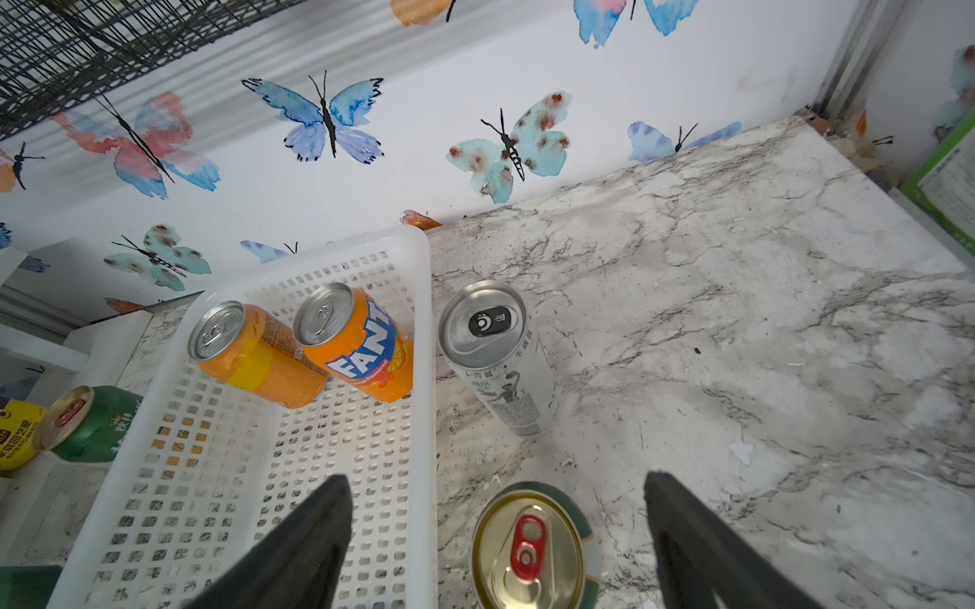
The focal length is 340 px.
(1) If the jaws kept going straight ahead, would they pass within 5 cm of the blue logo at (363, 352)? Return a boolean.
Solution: false
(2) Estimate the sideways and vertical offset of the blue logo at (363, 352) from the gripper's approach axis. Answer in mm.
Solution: 101 to the left, 65 down
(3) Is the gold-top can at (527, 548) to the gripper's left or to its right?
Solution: right
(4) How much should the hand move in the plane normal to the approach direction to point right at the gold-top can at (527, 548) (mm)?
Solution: 17 to the right, 80 down
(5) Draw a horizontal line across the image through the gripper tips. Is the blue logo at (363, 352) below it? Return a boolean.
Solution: false
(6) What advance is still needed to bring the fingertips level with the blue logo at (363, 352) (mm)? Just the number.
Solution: 160
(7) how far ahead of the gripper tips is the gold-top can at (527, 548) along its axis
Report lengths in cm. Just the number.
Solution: 3.3
